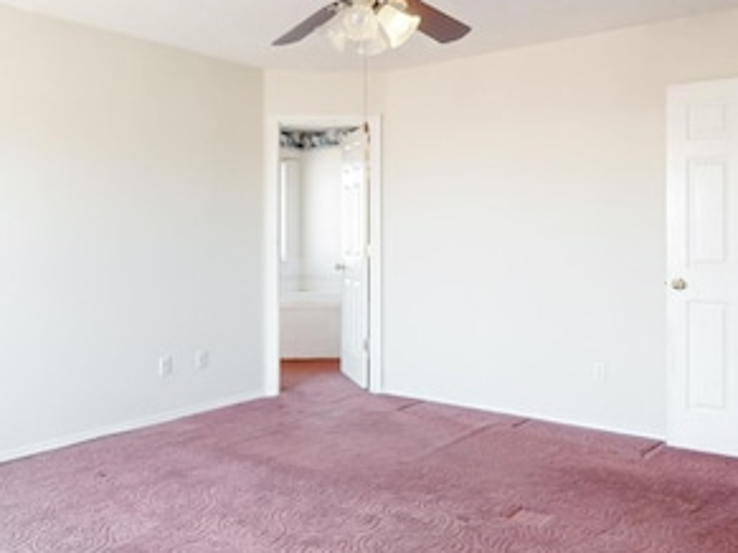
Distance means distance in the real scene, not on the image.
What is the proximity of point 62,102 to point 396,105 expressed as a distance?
2357mm

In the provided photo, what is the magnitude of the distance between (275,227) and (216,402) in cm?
134

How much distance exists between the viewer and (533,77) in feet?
16.2

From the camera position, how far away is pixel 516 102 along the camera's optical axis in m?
5.03

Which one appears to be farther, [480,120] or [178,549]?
[480,120]

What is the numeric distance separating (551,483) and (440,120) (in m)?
2.74

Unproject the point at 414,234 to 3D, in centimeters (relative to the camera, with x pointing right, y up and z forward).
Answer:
(35, 32, 559)

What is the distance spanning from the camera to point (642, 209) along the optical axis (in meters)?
4.50

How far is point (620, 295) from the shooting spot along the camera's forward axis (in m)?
4.63

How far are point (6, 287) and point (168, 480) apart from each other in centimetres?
143

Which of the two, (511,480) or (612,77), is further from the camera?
(612,77)

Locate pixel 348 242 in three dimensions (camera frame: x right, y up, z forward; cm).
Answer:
(-17, 33, 695)

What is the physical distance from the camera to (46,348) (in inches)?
176

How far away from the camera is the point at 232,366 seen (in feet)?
18.2

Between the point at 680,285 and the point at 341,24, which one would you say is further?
the point at 680,285

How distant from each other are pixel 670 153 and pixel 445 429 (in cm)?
219

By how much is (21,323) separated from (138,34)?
6.21 feet

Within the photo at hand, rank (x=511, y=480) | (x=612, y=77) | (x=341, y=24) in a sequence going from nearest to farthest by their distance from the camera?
1. (x=341, y=24)
2. (x=511, y=480)
3. (x=612, y=77)

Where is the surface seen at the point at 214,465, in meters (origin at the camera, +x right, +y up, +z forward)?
(-0.83, -1.02, 4.18)

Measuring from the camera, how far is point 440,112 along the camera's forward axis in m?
5.41

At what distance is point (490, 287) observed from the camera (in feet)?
17.1

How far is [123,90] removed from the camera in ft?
15.6

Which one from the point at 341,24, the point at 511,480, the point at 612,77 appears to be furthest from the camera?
the point at 612,77
